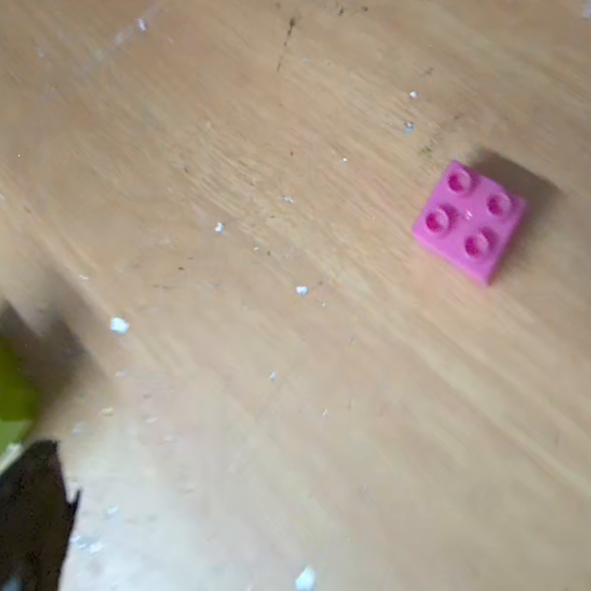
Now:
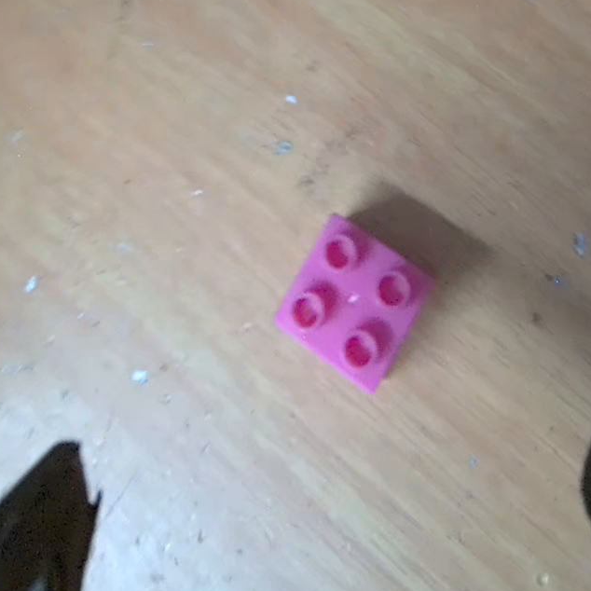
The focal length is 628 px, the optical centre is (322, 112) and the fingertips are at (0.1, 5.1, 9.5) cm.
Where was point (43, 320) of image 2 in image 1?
[227, 252]
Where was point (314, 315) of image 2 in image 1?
[441, 225]
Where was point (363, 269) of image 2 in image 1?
[475, 194]
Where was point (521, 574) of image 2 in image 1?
out of view
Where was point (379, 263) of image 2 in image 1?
[487, 189]
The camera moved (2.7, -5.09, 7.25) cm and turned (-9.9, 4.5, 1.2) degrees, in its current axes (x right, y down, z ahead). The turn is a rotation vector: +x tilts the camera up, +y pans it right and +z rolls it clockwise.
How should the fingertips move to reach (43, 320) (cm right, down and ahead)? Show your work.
Same point in image 1: (227, 252)
Lens distortion: small
With the camera's turn undone = (227, 252) rotated by (9.9, -4.5, -1.2) degrees = (180, 145)
Disparity in y = 145 - 320 = -175 px
Pixels from centre = 145 - 112 = 33 px
Depth = (focal length × move down - pixels from centre × move ahead) / disparity = (628 × (-5.09) - 33 × 7.25) / (-175) = (-3196.52 - 239.25) / (-175) = -3435.77 / (-175) = 19.6 cm
Right of the camera ≈ -8.8 cm
Down from the camera ≈ 6.1 cm
Offset = (right, down, depth) - fingertips = (-8.8, 6.1, 19.6) - (0.1, 5.1, 9.5) = (-8.9, 1.0, 10.1) cm
Is that point where the fingertips would close? no
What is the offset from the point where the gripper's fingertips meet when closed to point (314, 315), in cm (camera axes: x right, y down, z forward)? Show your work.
Same point in image 1: (441, 225)
Lens distortion: small
With the camera's turn undone = (441, 225) rotated by (9.9, -4.5, -1.2) degrees = (390, 113)
Disparity in y = 113 - 315 = -202 px
Pixels from centre = 113 - 112 = 1 px
Depth = (focal length × move down - pixels from centre × move ahead) / disparity = (628 × (-5.09) - 1 × 7.25) / (-202) = (-3196.52 - 7.25) / (-202) = -3203.77 / (-202) = 15.9 cm
Right of the camera ≈ -0.2 cm
Down from the camera ≈ 4.8 cm
Offset = (right, down, depth) - fingertips = (-0.2, 4.8, 15.9) - (0.1, 5.1, 9.5) = (-0.3, -0.3, 6.4) cm
Is that point where the fingertips would close? no
